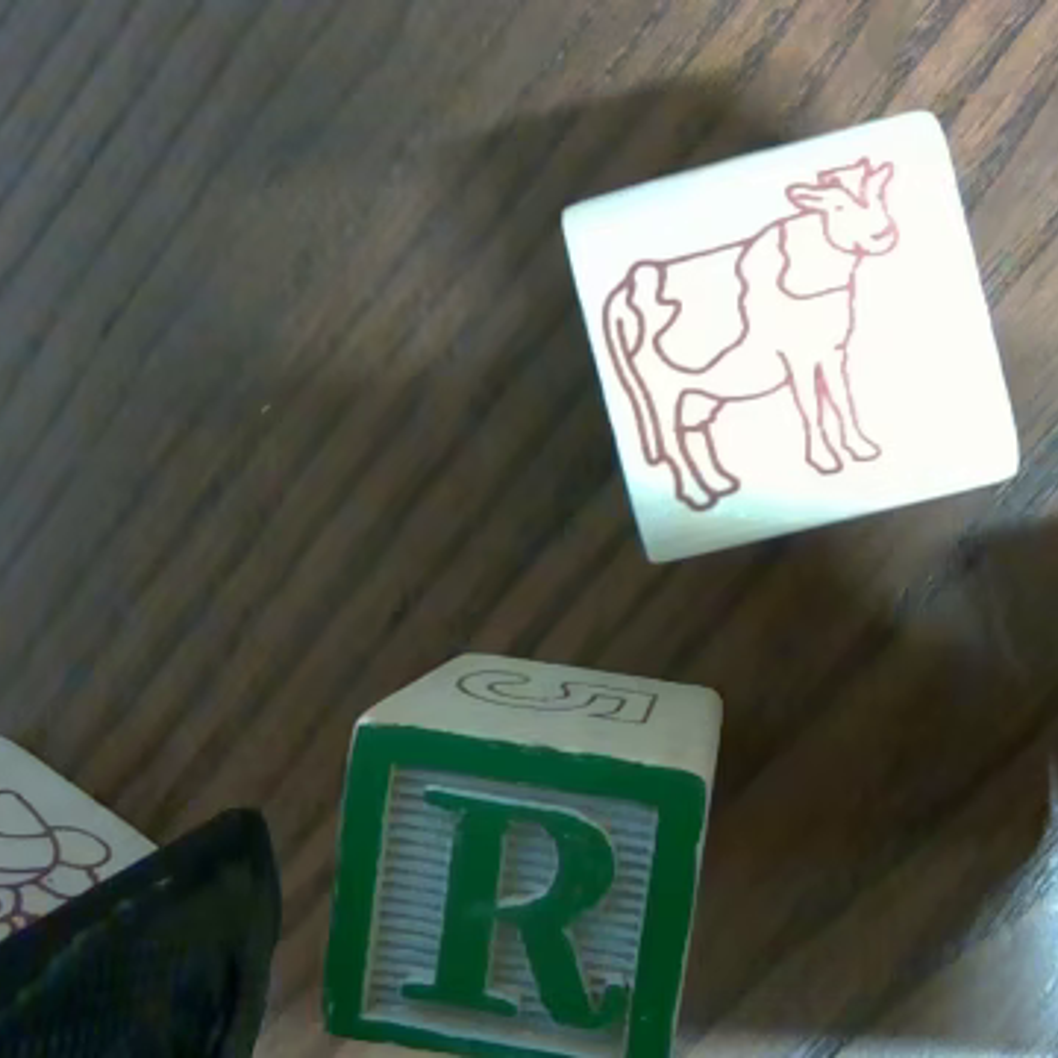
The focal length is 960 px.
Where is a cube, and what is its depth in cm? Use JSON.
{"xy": [530, 765], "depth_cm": 7.7}
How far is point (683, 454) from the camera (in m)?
0.074
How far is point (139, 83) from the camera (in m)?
0.108
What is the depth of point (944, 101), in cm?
10.0
